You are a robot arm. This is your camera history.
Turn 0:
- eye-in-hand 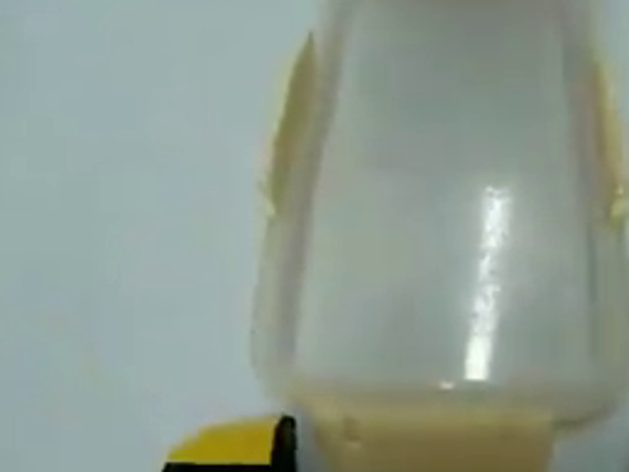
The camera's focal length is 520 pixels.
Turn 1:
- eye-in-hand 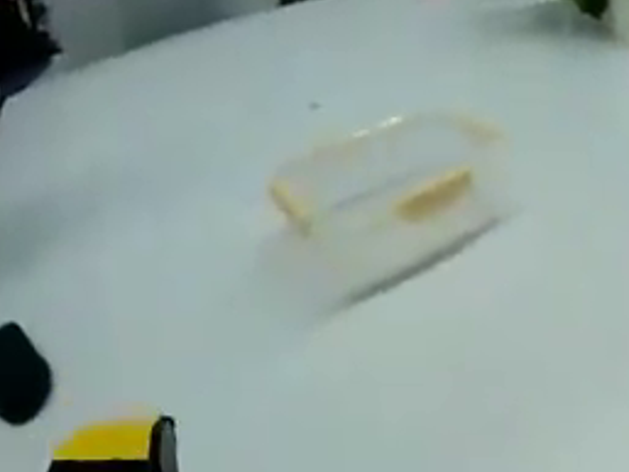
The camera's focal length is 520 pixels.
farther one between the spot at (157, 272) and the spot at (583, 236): spot at (157, 272)
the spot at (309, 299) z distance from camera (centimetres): 39
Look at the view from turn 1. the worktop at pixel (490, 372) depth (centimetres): 31
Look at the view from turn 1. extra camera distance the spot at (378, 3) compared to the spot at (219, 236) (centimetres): 62
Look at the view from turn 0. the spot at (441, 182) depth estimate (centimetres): 17
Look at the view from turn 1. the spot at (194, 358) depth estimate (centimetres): 37
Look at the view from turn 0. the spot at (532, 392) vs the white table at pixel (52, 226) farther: white table at pixel (52, 226)
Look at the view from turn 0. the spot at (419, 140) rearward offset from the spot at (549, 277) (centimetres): 3
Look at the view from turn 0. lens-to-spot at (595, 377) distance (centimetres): 13
